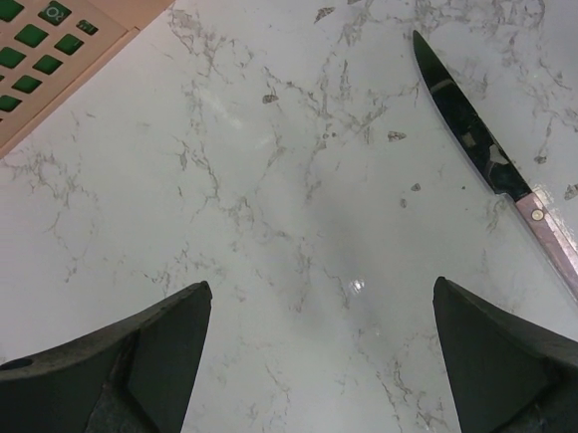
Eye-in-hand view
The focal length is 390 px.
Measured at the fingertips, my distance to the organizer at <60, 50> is 9.6 inches.
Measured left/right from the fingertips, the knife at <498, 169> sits 4.0 inches right.
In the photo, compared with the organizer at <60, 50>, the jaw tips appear lower.
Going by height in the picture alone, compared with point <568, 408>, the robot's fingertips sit higher.
